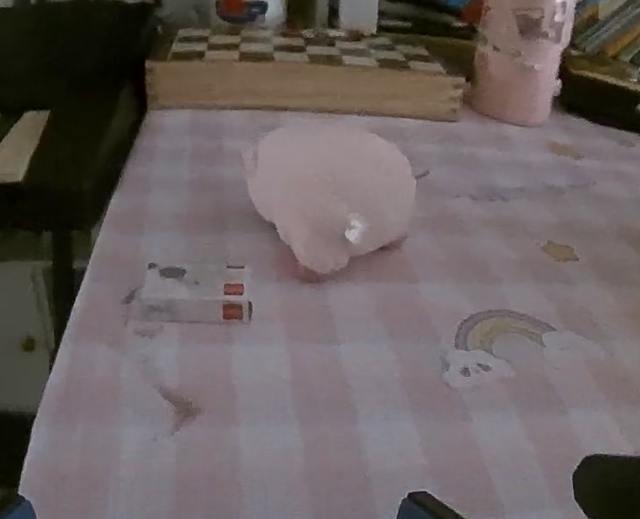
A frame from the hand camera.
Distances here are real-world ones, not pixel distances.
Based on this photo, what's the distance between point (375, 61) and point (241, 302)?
35.0 centimetres
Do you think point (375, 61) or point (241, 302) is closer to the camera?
point (241, 302)
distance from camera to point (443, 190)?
47.4 centimetres
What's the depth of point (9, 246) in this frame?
86.7 centimetres
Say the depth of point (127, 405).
26.8 centimetres
